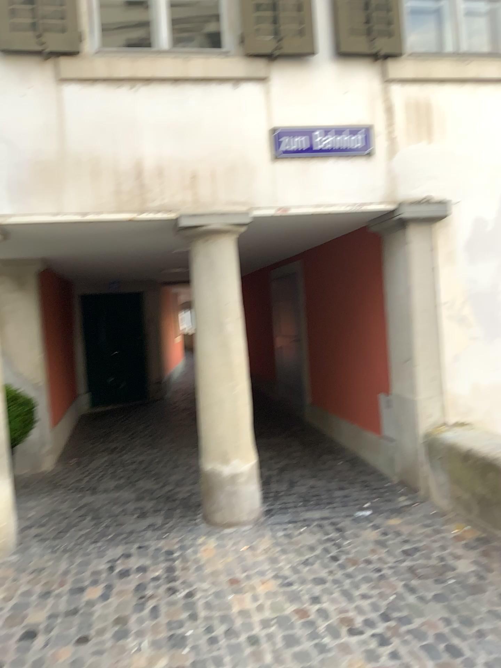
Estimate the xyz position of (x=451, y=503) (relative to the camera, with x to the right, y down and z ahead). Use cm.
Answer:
(138, 118, 384)

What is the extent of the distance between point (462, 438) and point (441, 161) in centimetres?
209

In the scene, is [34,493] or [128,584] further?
[34,493]

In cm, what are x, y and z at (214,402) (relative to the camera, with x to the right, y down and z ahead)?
(-27, 50, 398)

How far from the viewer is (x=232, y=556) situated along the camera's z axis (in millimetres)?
3520

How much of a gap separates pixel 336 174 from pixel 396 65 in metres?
0.95

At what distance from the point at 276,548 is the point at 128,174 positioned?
2.68 meters

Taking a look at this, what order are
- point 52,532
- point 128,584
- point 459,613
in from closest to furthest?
point 459,613 → point 128,584 → point 52,532

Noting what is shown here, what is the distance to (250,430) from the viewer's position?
13.8ft

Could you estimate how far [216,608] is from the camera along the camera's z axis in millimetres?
2926

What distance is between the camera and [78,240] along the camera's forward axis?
4.38 meters

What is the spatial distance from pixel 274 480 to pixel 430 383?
161 centimetres

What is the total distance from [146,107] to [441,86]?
2.24 meters

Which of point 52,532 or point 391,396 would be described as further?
point 391,396

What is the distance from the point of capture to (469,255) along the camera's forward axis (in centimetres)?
425

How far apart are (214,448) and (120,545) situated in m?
0.89

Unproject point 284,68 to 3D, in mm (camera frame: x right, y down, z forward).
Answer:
(237, -1907, 4020)

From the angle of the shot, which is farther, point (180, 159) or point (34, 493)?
point (34, 493)

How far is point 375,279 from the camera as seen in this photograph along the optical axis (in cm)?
471

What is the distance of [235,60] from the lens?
3.94 meters

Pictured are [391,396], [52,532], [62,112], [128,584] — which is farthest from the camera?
[391,396]

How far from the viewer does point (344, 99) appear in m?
4.12

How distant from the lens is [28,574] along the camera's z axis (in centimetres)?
342
